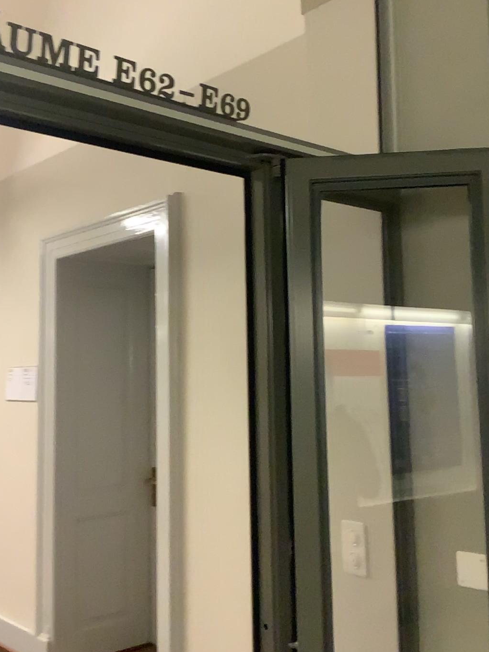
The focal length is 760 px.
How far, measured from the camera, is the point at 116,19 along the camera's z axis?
4.18 m

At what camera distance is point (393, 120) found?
82.3 inches

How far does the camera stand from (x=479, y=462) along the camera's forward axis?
168 cm

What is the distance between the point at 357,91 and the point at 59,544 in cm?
327

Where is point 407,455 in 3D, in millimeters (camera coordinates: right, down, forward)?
(430, 339, 2020)

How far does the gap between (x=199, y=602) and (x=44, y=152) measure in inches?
113

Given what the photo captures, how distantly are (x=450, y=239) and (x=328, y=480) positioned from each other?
27.7 inches

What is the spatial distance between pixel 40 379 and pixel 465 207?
3178mm

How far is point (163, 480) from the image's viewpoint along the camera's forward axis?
3.50 metres

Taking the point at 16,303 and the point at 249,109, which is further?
the point at 16,303

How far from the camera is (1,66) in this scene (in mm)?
1290

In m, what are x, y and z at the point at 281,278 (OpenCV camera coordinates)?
(0.08, -0.10, 1.64)

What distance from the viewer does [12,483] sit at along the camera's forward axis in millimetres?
4694

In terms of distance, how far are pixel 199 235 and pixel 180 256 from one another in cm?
15

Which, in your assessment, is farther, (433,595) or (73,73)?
(433,595)

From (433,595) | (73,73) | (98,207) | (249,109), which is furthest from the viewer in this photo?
(98,207)

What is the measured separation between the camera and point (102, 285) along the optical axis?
467 centimetres

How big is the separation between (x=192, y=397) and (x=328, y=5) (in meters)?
1.84

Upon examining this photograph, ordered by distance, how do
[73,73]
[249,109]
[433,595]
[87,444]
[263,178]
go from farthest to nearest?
[87,444], [249,109], [433,595], [263,178], [73,73]

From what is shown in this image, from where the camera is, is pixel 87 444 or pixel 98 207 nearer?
pixel 98 207

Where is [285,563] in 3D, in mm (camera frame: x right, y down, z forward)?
(85, 490, 1603)

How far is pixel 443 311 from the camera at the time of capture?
197 cm

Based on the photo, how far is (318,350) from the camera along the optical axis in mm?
1568
